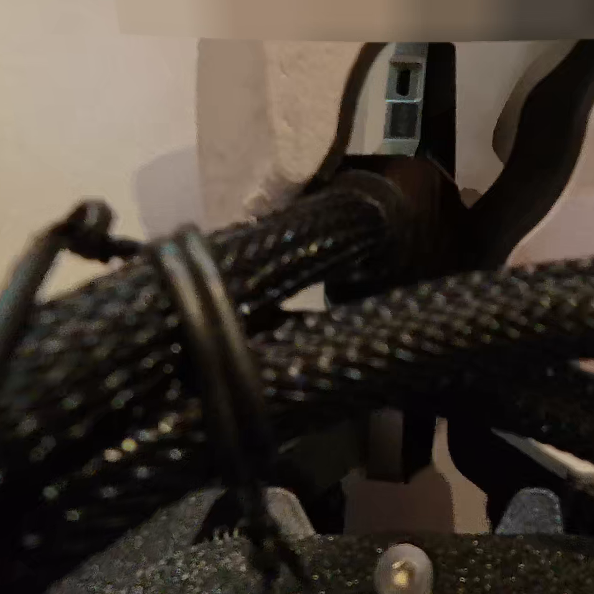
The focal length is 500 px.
Compute the norm of the vector from the point at (129, 500) to the point at (291, 172). Give it in inches.

~1.3 in

What depth does the camera see the point at (500, 203) at, in inches?

~2.5 in

Between the point at (115, 144) and the point at (291, 172), what's closest to the camera?

The point at (291, 172)

How far back from the lens is the point at (579, 125), in inches?

~2.0 in

Is distance camera to the point at (100, 443) smaller than 1.2 in? Return a boolean.

False

So how far away from us is the point at (129, 500) in this picture, in inches?

~1.7 in

Where along the depth axis is the point at (223, 290), counting from the camera, in inches?

~1.7 in

how far is it the point at (115, 144) to the point at (223, 290)
Give it in inches.

~5.7 in

